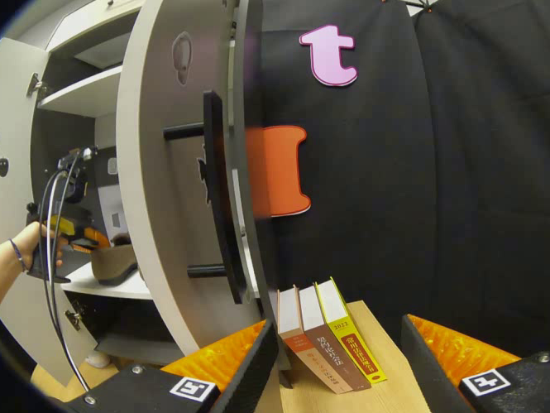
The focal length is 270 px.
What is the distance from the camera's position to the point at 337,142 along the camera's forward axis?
2.876 feet

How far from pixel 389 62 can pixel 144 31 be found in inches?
40.06

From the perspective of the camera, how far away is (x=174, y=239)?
16.5 centimetres

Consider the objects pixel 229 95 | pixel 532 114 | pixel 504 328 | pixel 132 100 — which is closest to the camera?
pixel 132 100

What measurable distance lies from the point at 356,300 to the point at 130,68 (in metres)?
1.07

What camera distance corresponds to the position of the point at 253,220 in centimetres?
40.3

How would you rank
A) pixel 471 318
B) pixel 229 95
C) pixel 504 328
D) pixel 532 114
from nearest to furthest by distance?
pixel 229 95 → pixel 532 114 → pixel 504 328 → pixel 471 318

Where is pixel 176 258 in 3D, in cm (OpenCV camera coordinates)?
(-6.6, 3.8, 16.4)

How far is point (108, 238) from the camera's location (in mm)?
738

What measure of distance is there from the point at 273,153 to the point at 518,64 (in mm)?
893

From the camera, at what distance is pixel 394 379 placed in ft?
1.54

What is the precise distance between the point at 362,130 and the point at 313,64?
1.087ft

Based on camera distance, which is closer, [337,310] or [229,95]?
[229,95]

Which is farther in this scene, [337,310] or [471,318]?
[471,318]

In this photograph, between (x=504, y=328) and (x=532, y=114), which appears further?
(x=504, y=328)

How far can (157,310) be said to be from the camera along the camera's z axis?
0.70m

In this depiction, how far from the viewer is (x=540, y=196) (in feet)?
1.53

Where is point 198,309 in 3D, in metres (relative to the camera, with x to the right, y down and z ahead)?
(-0.060, 0.085, 0.178)

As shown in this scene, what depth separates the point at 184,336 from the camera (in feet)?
0.50

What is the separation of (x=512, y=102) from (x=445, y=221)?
581 millimetres

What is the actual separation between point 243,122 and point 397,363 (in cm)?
71.4

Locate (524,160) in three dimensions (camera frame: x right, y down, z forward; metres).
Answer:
(0.723, -0.154, 0.509)

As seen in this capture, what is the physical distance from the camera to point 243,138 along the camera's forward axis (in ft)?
1.25
